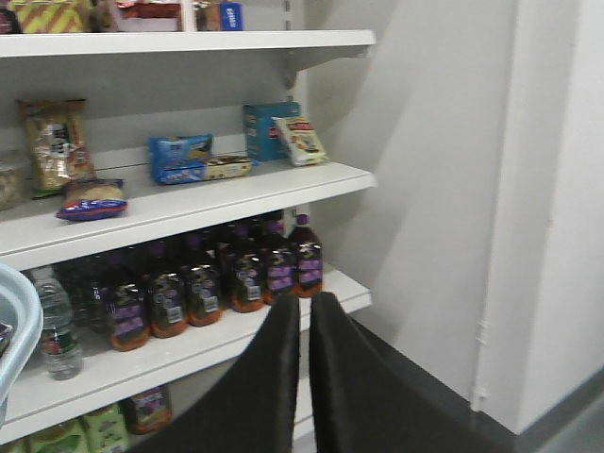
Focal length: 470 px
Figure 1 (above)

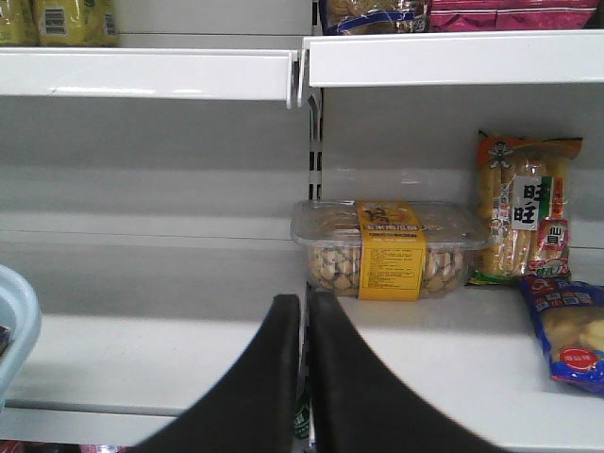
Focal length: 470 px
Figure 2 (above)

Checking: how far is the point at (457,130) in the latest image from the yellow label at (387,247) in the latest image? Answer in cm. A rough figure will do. 22cm
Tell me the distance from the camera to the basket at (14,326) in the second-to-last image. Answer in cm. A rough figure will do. 31cm
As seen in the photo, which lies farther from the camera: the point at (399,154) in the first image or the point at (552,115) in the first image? The point at (399,154) in the first image
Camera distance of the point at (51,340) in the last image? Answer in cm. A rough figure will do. 51cm
